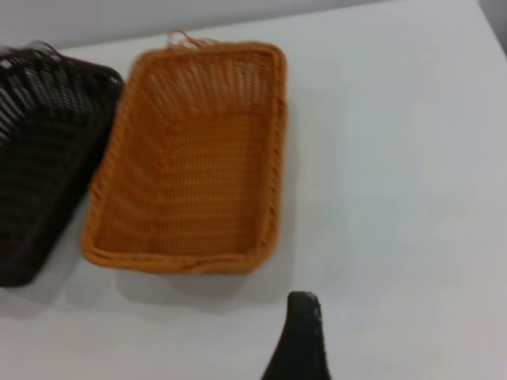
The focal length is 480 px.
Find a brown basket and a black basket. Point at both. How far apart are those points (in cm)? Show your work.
Brown basket: at (185, 186), depth ≈ 59.5 cm
Black basket: at (59, 99), depth ≈ 70.5 cm
Gap across the image ≈ 23.5 cm
Depth gap = 70.5 - 59.5 = 11.0 cm
Total distance = √(gap across the image² + depth gap²) = √(23.5² + 11.0²) = 25.9 cm
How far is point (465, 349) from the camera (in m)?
0.44
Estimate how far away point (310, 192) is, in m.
0.55
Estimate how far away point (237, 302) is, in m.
0.49
